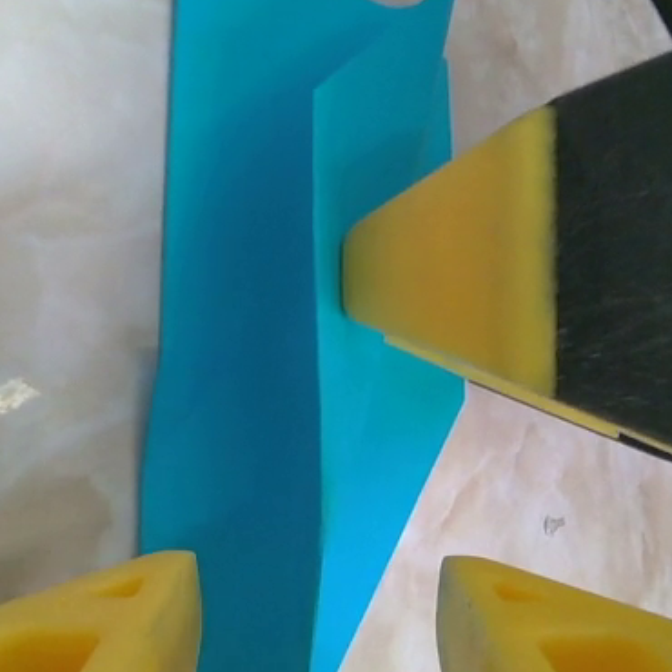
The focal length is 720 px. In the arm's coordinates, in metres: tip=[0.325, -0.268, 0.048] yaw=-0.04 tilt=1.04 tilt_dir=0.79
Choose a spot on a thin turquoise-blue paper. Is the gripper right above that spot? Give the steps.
Thin turquoise-blue paper: pixel (231, 484)
Spot straight below the gripper: (164, 570)
Gap right in the picture ≈ 0.006 m
Gap up in the picture ≈ 0.013 m
Picture right, in the arm's axes = (cos(yaw), sin(yaw)) = (cos(-0.04), sin(-0.04)) = (0.999, -0.040)
Picture up, in the arm's axes = (-sin(yaw), cos(yaw)) = (0.040, 0.999)
Move = gap right × picture right + gap up × picture up = 0.006 × (0.999, -0.040) + 0.013 × (0.040, 0.999) = (0.007, 0.013) m
Target = tip + move = (0.325, -0.268) + (0.007, 0.013) = (0.332, -0.255) m
Length of the move = √(0.007² + 0.013²) = 0.015 m
Lined up (within 0.02 m)? 0.015 < 0.02, so yes
